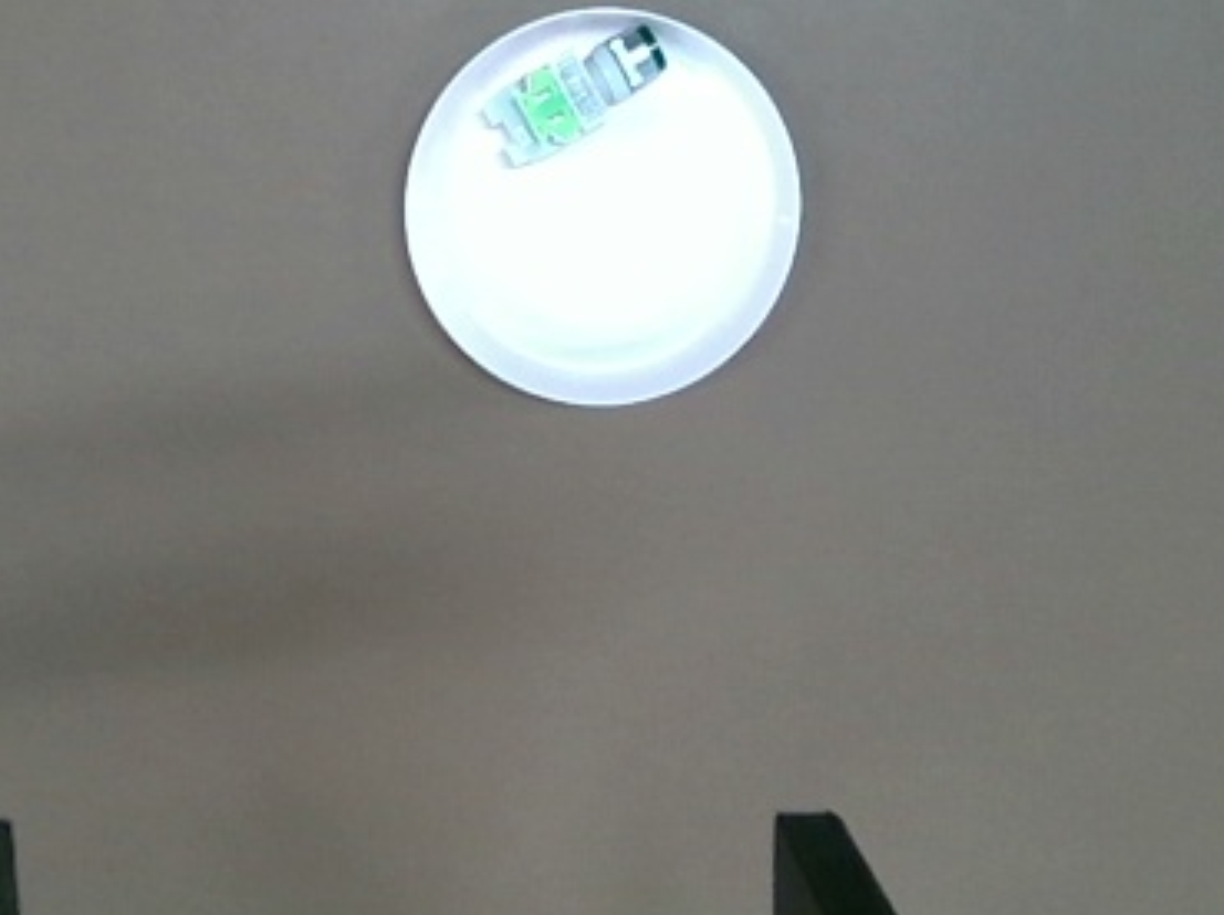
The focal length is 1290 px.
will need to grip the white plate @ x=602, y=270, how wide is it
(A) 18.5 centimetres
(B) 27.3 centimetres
A

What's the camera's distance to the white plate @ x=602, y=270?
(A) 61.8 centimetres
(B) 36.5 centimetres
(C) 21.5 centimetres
A

